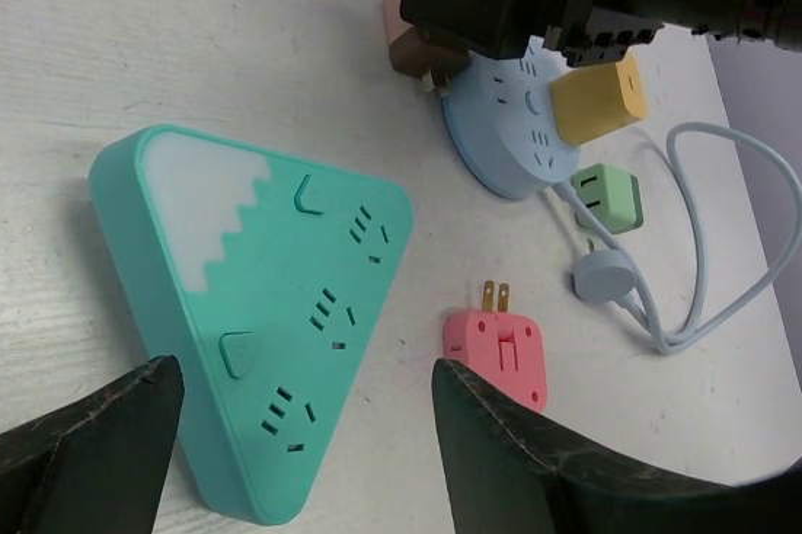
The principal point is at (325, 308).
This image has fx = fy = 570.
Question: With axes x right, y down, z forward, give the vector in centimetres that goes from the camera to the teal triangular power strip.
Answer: -2.0, 0.4, 19.1

